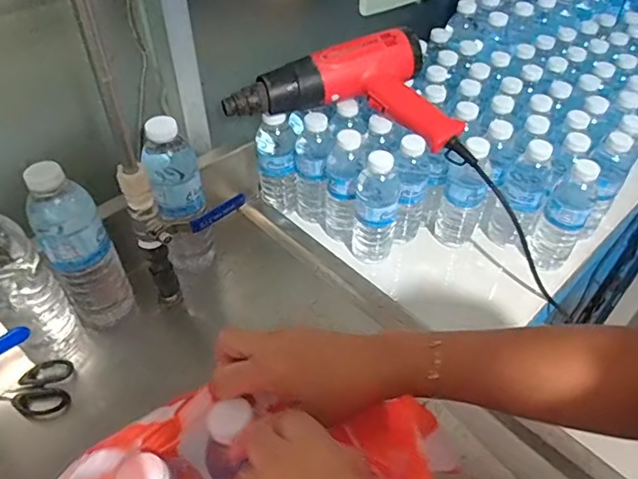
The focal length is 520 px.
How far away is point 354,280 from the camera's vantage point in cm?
66.3

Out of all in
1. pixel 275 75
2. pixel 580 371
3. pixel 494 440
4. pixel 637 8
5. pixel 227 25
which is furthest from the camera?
pixel 637 8

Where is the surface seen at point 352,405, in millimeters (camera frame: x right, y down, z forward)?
(23, 114, 354)

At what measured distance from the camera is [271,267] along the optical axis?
68.5 centimetres

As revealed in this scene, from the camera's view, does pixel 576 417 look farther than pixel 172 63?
No

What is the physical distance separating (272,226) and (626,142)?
19.16 inches

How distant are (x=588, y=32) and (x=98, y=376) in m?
0.944

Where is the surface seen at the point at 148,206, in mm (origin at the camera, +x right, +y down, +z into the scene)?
(-170, -33, 528)

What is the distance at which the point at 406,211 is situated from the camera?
0.711 meters

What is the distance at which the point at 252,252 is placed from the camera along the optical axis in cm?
68.6

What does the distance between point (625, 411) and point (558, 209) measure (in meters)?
0.360

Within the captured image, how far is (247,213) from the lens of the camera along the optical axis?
0.741 meters

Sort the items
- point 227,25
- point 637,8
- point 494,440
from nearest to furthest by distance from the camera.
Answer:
point 494,440 < point 227,25 < point 637,8

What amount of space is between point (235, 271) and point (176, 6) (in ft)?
1.048

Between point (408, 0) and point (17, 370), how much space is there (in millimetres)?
766

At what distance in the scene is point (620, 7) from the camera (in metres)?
1.002

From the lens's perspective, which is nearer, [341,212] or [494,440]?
[494,440]

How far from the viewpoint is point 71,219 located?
0.517 m

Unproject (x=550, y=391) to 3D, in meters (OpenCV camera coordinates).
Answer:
(0.160, 0.105, 0.349)

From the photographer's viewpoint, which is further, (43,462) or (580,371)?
(43,462)

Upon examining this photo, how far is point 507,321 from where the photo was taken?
66.4 cm

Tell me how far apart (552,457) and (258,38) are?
2.412 feet

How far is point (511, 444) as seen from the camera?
1.684ft
